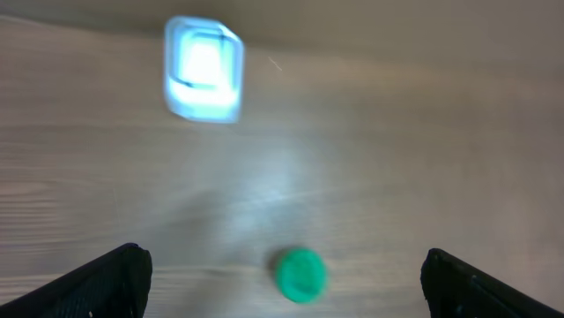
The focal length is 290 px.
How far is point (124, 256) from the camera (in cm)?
8.5
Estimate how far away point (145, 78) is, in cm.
45.9
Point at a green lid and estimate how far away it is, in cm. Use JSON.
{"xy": [300, 273], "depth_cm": 35.5}
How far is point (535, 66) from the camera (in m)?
0.632
